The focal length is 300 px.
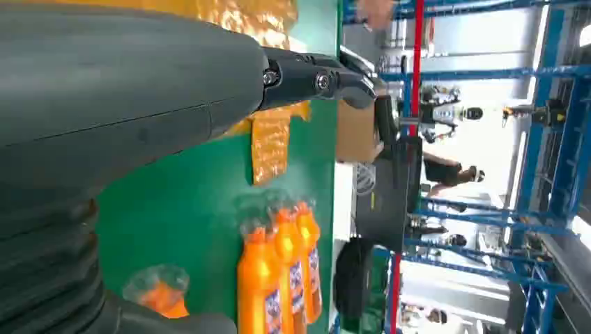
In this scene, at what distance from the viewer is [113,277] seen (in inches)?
11.27

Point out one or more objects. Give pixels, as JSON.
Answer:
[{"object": "blue racking", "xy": [566, 156]}]

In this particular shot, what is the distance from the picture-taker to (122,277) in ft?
0.972
